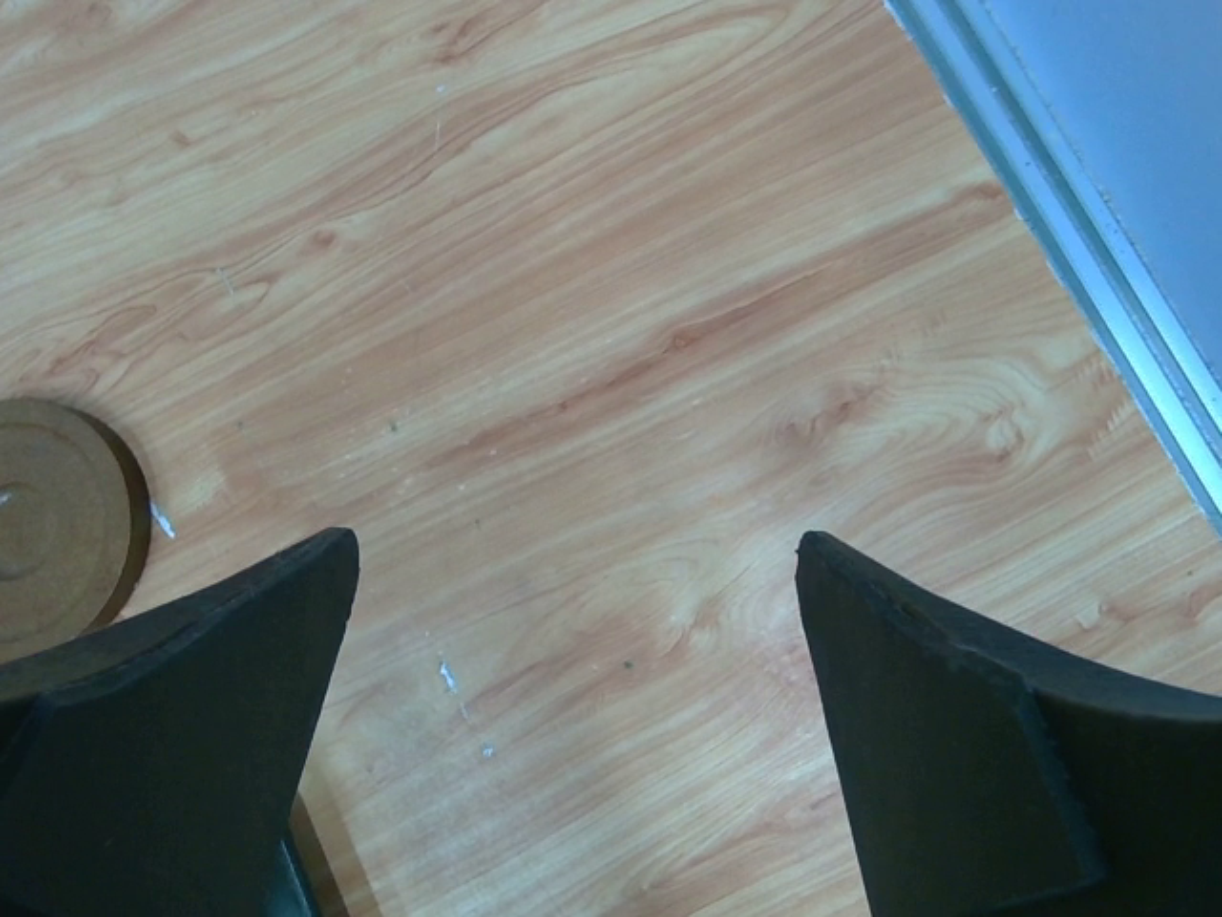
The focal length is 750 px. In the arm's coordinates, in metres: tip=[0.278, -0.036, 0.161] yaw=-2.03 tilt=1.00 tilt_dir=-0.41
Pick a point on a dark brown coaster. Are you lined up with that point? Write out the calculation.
Dark brown coaster: pixel (73, 491)
Spot straight below the gripper: (613, 553)
Offset right in the image ≈ -0.225 m
Offset up in the image ≈ 0.024 m
Image right, in the arm's axes = (cos(yaw), sin(yaw)) = (cos(-2.03), sin(-2.03)) = (-0.443, -0.896)
Image up, in the arm's axes = (-sin(yaw), cos(yaw)) = (0.896, -0.443)
Move = offset right × image right + offset up × image up = -0.225 × (-0.443, -0.896) + 0.024 × (0.896, -0.443) = (0.121, 0.191) m
New position = tip + move = (0.278, -0.036) + (0.121, 0.191) = (0.399, 0.155) m
Length of the move = √(0.121² + 0.191²) = 0.226 m
Lined up (within 0.02 m)? 0.226 ≥ 0.02, so no
